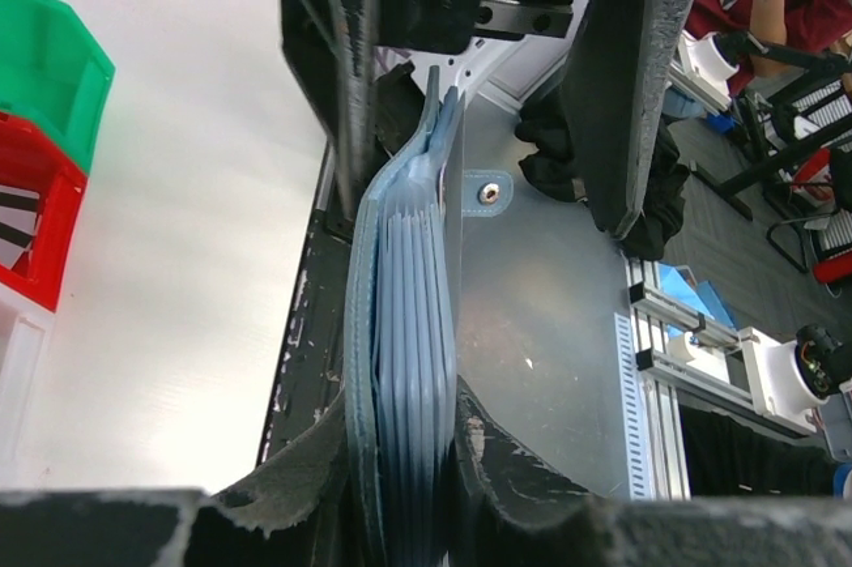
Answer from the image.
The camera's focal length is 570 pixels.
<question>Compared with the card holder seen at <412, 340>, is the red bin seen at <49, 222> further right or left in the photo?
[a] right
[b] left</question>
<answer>[b] left</answer>
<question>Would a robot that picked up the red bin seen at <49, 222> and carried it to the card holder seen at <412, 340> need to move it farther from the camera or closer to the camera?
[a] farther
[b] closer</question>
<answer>[b] closer</answer>
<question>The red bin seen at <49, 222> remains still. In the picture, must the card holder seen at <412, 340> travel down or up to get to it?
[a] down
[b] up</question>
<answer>[b] up</answer>
